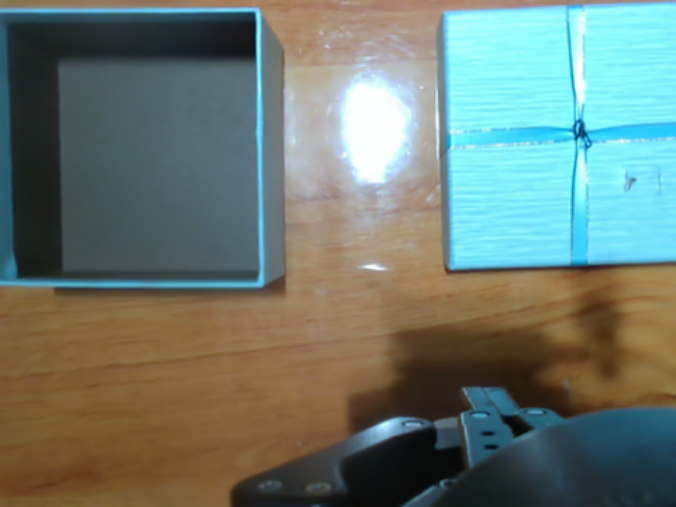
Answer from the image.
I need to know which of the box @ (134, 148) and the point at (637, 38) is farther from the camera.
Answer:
The box @ (134, 148).
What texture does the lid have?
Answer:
It has fine, wavy horizontal ridges.
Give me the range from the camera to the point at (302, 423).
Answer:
About 0.419 m.
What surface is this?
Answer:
A shiny wooden tabletop or floor
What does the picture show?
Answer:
An open, empty box and a light blue box lid with a ribbon lie on a wooden surface, with a dark gripper at the bottom edge.
